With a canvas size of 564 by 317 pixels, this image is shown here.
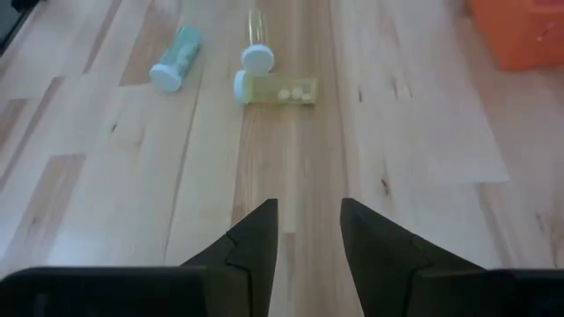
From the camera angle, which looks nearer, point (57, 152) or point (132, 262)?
point (132, 262)

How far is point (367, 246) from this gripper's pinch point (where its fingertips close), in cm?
3.3

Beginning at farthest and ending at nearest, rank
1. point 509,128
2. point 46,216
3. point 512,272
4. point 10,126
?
point 10,126
point 46,216
point 509,128
point 512,272

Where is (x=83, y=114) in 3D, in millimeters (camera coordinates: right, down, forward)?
(-190, -43, 270)

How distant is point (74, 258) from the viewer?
7.92 inches

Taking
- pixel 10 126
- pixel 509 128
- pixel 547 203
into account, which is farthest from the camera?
pixel 10 126

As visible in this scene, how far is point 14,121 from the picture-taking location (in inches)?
11.19

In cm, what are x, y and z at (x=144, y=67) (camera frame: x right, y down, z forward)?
(-13.9, -9.3, 28.6)

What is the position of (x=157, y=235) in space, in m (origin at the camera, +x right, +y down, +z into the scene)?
(-0.087, 0.053, 0.198)

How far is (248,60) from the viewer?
23.7 cm

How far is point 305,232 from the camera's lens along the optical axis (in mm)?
180

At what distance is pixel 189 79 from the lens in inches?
10.43

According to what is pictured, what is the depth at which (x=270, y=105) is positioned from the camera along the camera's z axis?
233 mm

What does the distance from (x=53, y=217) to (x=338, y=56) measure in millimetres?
264

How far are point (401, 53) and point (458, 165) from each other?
0.105 metres

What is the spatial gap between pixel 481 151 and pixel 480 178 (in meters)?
0.019

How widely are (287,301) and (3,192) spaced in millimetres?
261

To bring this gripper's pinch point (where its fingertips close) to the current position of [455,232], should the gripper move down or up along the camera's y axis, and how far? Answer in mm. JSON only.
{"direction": "down", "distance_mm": 24}

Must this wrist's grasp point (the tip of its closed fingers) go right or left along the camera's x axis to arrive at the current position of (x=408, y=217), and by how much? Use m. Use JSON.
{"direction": "right", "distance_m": 0.066}

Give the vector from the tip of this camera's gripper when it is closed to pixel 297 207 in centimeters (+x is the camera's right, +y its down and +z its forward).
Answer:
(-0.1, 1.3, 8.0)

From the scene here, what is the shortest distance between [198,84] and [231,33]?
0.219ft

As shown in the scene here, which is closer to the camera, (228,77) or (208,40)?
(228,77)

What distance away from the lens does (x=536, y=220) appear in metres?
0.159

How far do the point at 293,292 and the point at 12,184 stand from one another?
25.9 centimetres

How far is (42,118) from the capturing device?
27.8 cm

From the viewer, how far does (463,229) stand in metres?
0.164
